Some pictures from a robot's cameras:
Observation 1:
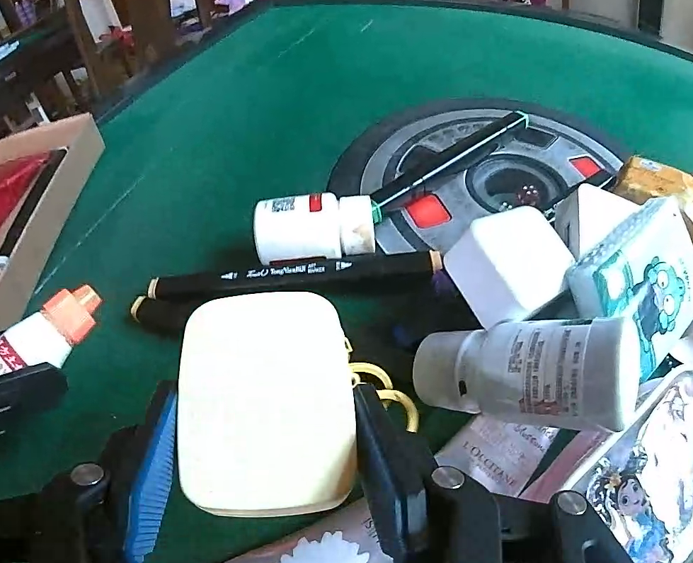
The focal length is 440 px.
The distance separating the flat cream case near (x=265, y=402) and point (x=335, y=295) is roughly 4.3 inches.
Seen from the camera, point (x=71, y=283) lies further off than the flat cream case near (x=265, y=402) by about 5.2 inches.
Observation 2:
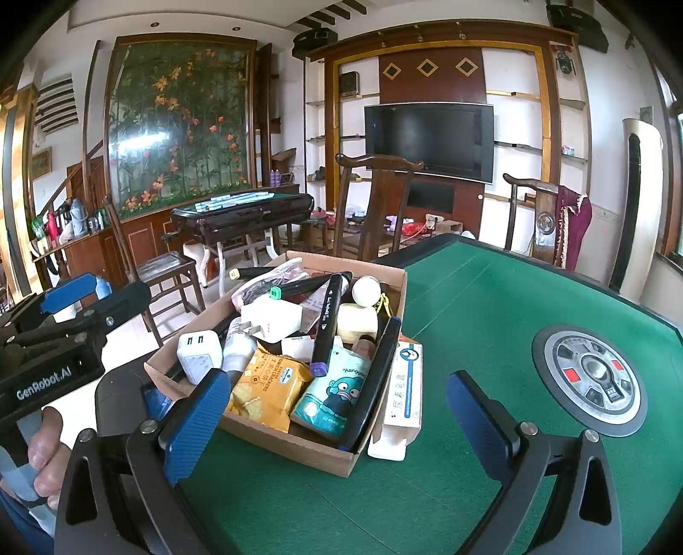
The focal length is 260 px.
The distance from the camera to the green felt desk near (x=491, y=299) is 15.5 inches.
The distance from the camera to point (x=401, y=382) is 8.7 inches.
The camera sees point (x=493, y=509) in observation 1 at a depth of 2.6 inches.
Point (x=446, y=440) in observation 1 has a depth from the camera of 6.2 inches.
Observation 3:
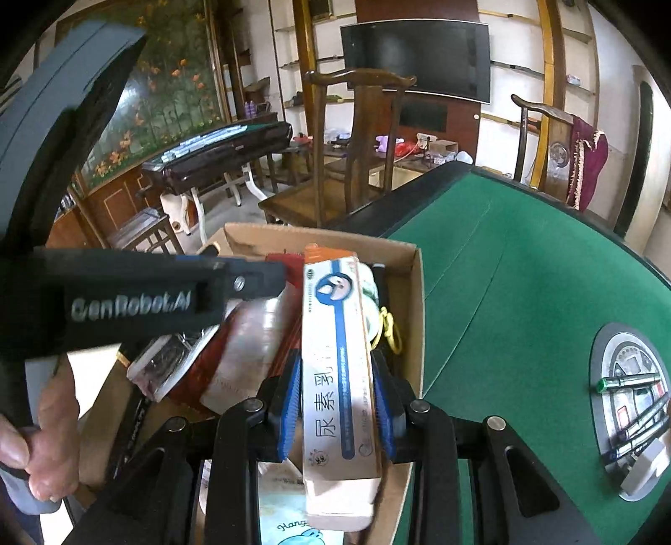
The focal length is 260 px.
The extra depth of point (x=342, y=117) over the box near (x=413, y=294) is 79.3 inches.
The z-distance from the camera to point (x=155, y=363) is 4.8 inches.
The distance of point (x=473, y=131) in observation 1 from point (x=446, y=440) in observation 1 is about 8.5 inches.
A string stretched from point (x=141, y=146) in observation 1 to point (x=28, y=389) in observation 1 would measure 11.1 inches.
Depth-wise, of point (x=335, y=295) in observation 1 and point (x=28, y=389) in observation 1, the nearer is point (x=28, y=389) in observation 1.
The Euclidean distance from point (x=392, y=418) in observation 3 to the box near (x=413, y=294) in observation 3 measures 5.5 inches.
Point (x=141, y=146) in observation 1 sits 13.2 inches from the camera.
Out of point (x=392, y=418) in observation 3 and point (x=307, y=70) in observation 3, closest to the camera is point (x=392, y=418) in observation 3.
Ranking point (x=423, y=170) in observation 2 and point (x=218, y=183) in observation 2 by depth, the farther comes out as point (x=218, y=183) in observation 2.
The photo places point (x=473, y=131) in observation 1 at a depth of 11.3 inches.
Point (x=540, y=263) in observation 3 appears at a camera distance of 9.9 inches.
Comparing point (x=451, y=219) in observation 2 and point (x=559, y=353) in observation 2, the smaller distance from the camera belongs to point (x=559, y=353) in observation 2.
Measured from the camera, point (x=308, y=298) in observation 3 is 5.0 inches away.
